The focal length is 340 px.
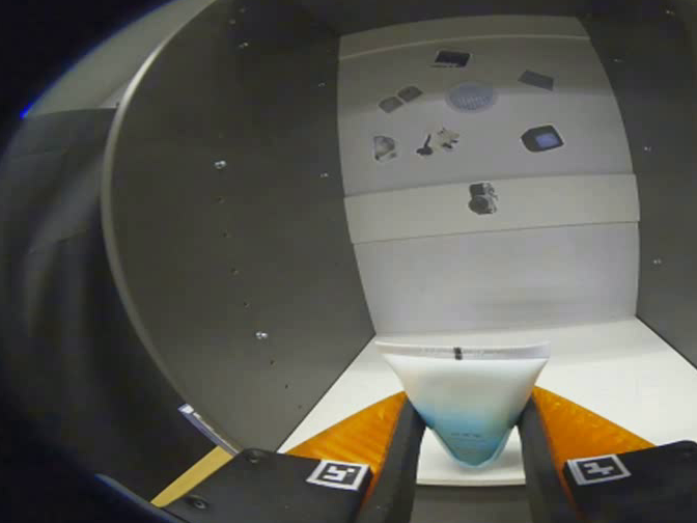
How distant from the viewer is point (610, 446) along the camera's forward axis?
65mm

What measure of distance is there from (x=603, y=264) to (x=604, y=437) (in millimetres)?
371

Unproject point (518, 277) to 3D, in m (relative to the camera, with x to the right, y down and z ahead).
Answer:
(0.215, 0.023, 0.395)

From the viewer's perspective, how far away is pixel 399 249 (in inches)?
17.62

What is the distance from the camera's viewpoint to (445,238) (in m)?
0.421

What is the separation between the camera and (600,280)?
1.147 feet

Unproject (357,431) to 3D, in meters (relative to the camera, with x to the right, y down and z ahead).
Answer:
(-0.002, 0.069, 0.110)

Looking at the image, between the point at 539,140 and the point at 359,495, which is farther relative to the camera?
the point at 539,140

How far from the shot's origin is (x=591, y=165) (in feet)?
1.077

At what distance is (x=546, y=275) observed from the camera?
0.379 metres

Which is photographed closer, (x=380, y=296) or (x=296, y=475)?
(x=296, y=475)

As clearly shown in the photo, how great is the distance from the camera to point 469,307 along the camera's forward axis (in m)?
0.429

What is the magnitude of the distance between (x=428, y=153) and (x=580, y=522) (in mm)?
441

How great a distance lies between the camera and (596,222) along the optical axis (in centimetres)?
33.6

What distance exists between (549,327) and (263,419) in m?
0.367

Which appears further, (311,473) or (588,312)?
(588,312)

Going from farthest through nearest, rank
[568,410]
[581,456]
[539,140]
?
[539,140]
[568,410]
[581,456]

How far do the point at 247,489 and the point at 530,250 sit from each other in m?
0.415

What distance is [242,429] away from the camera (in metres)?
0.228

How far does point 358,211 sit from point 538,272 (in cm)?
25.7

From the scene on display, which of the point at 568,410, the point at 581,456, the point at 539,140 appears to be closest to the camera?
the point at 581,456

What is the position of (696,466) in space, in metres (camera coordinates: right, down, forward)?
(0.079, 0.061, 0.034)

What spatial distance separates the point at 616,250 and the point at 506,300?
0.168 metres
